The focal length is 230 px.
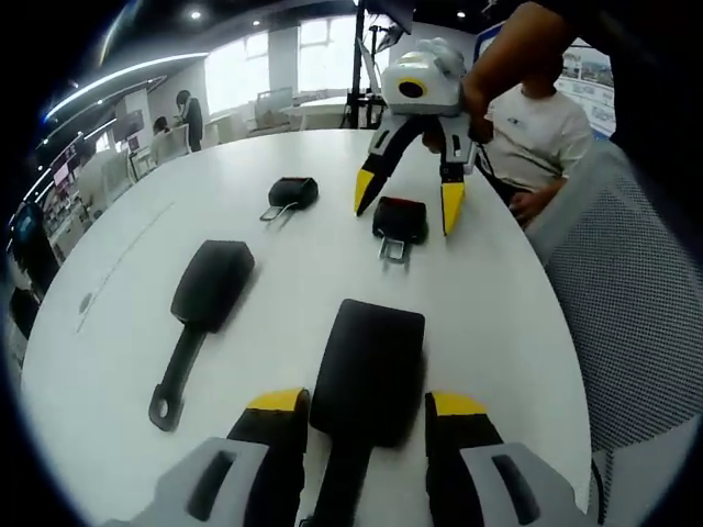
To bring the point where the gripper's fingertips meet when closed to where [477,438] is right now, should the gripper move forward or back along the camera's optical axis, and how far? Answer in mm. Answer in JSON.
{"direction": "back", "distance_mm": 51}

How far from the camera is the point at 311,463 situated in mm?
96

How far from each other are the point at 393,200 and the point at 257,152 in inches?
17.54

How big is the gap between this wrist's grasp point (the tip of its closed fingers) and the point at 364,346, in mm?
28

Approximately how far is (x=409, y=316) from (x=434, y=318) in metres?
0.04

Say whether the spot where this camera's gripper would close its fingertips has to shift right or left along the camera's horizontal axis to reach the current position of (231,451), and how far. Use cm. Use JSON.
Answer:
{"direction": "left", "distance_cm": 4.3}

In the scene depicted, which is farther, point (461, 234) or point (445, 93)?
point (461, 234)

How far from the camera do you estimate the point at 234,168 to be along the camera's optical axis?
0.39m

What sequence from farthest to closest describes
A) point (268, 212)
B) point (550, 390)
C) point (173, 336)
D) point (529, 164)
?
point (529, 164) > point (268, 212) > point (173, 336) > point (550, 390)

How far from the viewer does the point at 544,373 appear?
128 millimetres

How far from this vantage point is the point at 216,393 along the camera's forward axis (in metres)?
0.12

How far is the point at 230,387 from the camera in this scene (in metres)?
0.12

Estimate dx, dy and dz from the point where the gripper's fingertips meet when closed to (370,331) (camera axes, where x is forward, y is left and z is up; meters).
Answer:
(0.007, -0.001, 0.034)

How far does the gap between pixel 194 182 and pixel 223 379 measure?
443mm

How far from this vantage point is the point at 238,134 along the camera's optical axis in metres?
2.93

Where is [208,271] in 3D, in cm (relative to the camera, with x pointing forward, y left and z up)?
(15.2, 11.9, 1.1)

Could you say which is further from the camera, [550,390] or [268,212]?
[268,212]

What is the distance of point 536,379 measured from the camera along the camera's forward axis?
0.413 ft

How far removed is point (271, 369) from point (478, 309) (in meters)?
0.16

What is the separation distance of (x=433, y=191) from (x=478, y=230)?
0.10m

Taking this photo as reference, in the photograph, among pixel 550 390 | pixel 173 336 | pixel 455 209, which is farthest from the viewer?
pixel 455 209

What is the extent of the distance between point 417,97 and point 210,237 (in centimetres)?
26.9

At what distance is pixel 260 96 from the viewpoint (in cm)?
221.9

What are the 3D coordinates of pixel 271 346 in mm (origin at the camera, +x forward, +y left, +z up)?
(144, 60, -40)

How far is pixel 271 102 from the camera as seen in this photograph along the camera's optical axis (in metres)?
2.31

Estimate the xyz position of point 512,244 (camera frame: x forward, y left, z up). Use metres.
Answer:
(0.229, -0.174, 0.048)

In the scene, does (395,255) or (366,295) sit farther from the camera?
(395,255)
